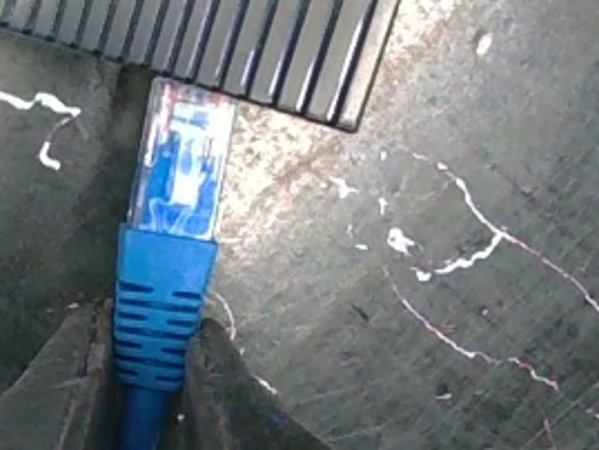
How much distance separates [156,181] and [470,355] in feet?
0.226

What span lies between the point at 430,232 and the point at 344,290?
0.056 ft

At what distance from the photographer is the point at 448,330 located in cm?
16.7

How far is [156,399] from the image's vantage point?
137 mm

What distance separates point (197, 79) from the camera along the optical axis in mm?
121

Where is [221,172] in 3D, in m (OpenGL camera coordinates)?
(-0.011, 0.007, -0.129)

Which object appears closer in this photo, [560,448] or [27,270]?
[27,270]

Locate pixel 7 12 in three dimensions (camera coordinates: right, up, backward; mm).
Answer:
(-36, 26, -115)

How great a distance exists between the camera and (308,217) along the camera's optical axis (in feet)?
0.514

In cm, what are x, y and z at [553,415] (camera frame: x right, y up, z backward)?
(4.3, -3.3, -17.5)

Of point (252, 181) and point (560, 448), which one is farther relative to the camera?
point (560, 448)

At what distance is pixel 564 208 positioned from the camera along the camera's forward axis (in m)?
0.167

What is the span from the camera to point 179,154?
0.418 ft

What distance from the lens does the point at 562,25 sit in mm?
160

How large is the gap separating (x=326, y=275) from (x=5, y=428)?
0.074 metres

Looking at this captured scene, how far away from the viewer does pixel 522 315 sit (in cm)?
17.0

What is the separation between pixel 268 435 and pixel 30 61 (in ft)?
0.240

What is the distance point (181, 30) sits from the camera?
0.121m

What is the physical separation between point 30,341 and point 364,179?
5.9 centimetres
